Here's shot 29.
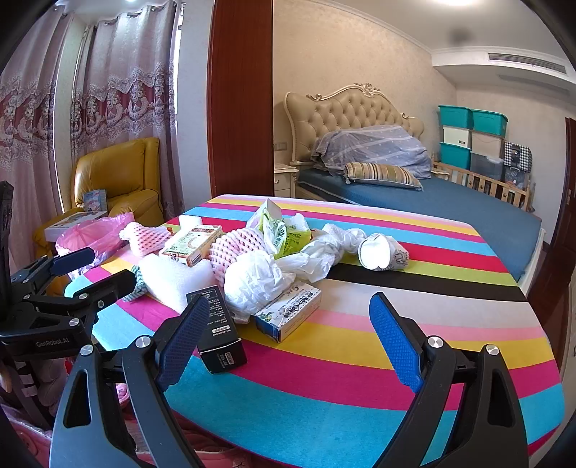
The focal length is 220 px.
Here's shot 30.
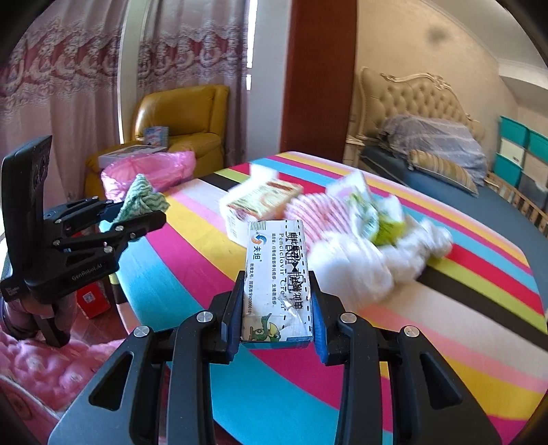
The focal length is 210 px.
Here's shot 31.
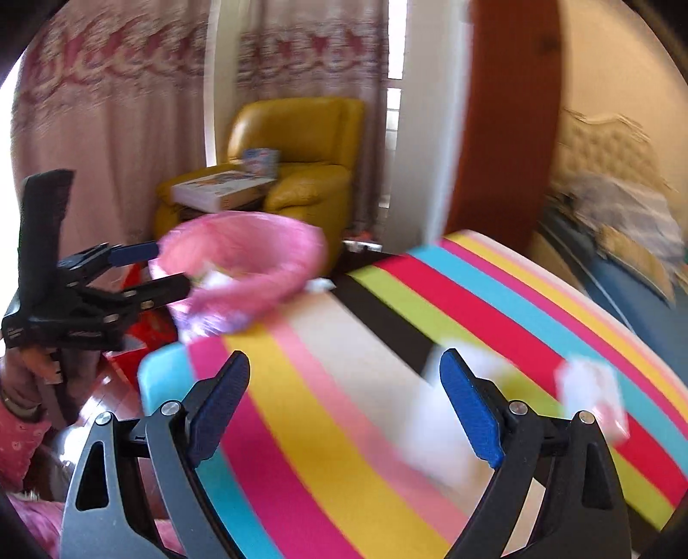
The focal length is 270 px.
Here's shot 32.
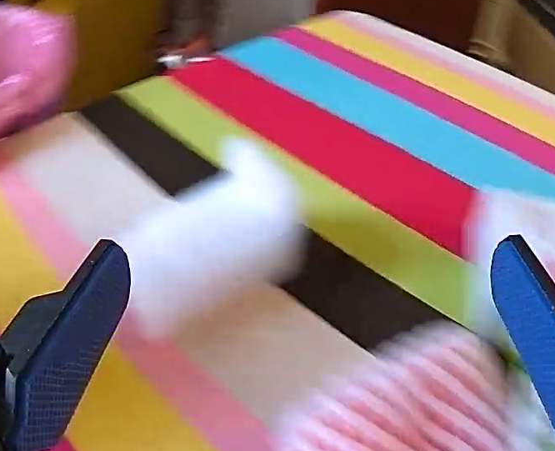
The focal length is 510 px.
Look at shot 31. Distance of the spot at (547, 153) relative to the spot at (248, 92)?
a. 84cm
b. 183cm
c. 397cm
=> b
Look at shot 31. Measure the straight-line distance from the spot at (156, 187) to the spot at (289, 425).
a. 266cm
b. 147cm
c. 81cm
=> b
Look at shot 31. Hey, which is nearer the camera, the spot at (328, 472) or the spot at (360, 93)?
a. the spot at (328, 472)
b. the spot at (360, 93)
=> a
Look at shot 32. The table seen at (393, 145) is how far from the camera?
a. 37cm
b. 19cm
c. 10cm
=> a
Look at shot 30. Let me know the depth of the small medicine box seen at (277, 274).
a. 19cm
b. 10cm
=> b
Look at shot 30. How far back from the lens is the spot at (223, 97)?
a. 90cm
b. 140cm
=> b
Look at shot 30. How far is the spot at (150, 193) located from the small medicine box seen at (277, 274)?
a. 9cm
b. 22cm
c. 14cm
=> c
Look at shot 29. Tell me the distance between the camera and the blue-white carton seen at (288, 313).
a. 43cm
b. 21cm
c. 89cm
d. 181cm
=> b
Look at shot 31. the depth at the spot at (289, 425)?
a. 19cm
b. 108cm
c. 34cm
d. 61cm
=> a
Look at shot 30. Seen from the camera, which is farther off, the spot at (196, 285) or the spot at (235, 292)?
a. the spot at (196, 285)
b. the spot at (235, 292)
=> a
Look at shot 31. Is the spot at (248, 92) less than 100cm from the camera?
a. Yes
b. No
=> b
